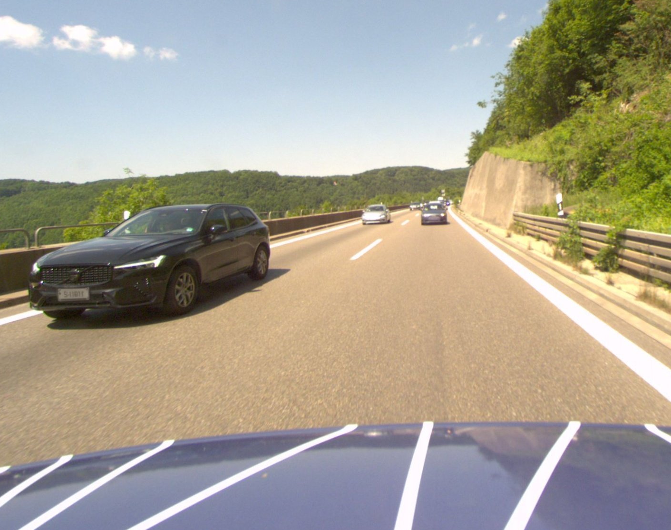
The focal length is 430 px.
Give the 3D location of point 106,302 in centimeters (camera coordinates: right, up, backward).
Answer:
(-282, -41, -647)

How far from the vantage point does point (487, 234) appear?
61.7 ft

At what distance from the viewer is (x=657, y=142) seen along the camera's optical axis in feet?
35.6

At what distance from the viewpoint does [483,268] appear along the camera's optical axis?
32.5ft

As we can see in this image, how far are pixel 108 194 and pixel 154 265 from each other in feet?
51.1

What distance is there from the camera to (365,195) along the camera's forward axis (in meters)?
74.8

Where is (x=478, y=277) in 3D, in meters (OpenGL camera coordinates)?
(3.11, -0.28, -8.97)

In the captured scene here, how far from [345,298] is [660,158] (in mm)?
10337

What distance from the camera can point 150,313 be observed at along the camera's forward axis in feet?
21.6

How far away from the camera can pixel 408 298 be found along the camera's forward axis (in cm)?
747

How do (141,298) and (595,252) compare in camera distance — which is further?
(595,252)

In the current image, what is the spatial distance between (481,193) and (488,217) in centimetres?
831

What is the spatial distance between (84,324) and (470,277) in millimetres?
6635

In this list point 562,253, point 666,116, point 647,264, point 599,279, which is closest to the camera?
point 647,264

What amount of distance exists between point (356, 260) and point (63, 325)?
7.14 m

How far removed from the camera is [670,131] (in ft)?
36.2

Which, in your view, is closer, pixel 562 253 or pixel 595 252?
pixel 595 252

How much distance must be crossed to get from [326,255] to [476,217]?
21099mm

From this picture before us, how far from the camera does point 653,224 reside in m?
8.87

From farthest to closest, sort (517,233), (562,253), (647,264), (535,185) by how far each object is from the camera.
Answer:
(535,185), (517,233), (562,253), (647,264)

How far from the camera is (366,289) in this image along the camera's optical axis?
8.48m

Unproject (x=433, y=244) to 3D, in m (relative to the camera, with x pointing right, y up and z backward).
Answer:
(3.81, 0.76, -16.05)
